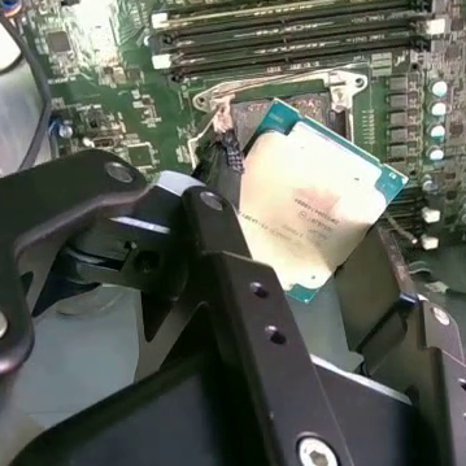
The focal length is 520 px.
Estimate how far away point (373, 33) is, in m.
0.284
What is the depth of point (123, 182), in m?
0.108
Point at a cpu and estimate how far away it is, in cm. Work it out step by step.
Position in the image: (318, 199)
Opposite edges: (244, 171), (360, 242)
Apparent size = sqrt((360 - 244)^2 + (242 - 171)^2) = 136 px
True size: about 4.1 cm
Depth = focal length * true size / apparent size = 520 * 4.1 / 136 = 15.7 cm
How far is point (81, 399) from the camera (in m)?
0.269
